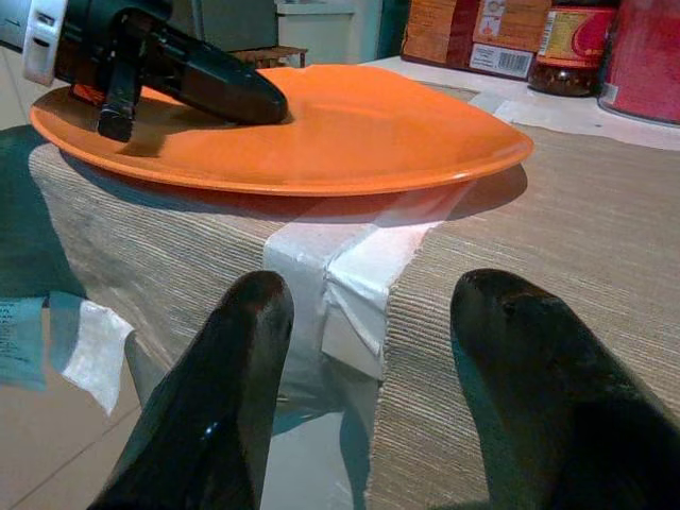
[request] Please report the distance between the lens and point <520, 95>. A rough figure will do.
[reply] 40 centimeters
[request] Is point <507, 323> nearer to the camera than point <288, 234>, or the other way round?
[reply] point <507, 323>
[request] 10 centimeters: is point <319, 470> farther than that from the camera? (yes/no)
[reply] yes
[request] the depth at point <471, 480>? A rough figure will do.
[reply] 12 centimeters
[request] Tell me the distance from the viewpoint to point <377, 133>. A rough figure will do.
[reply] 24 centimeters
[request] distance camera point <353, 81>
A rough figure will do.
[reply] 32 centimeters
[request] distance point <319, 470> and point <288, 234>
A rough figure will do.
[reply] 14 centimeters
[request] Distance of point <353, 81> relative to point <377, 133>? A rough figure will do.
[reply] 10 centimeters
